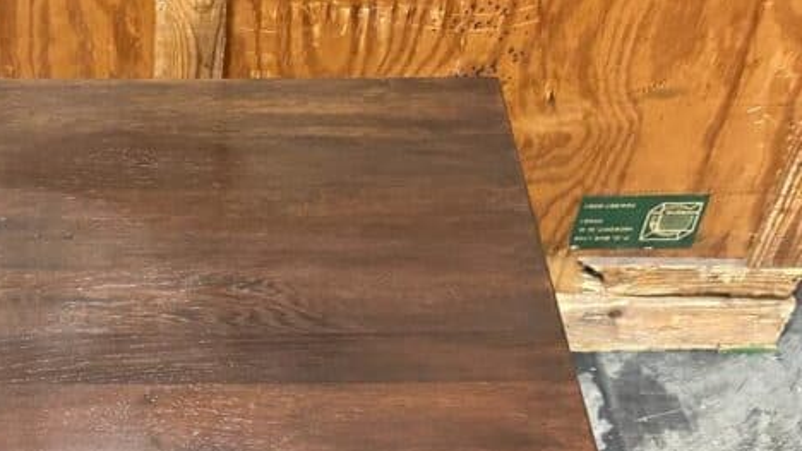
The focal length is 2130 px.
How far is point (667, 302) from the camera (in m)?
2.294
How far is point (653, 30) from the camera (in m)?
2.037
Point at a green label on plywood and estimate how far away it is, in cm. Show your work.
Pixel: (638, 222)
Endpoints: (574, 227), (705, 213)
Size in the image = sqrt((705 - 574)^2 + (227 - 213)^2) = 132 px
Real size: about 13.7 cm
Distance = focal length * real size / size in the image = 2130 * 13.7 / 132 = 221.1 cm
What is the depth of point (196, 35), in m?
2.019
